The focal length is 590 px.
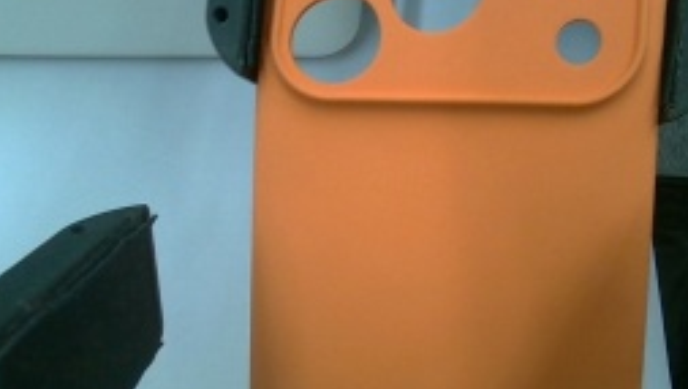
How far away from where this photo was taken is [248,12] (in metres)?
0.11

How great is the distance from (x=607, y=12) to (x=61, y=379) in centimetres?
10.1

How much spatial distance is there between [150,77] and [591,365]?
0.796 feet

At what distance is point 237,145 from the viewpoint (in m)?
0.26

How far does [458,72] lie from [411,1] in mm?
199

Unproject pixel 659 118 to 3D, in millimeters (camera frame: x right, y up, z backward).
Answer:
(57, 14, -104)

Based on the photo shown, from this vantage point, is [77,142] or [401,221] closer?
[401,221]

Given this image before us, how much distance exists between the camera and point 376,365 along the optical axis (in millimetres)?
105

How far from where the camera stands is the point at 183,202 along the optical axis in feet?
0.80

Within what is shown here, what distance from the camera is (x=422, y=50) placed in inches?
4.24

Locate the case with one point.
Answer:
[452,262]

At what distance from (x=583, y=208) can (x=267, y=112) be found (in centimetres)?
6.1

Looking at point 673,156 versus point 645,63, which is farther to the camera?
point 673,156

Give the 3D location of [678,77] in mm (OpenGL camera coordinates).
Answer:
(59, 21, -102)

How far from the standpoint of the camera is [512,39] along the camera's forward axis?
0.345ft

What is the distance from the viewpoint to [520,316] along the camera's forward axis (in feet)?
0.33

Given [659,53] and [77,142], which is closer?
[659,53]

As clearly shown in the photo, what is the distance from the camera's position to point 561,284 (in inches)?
4.13
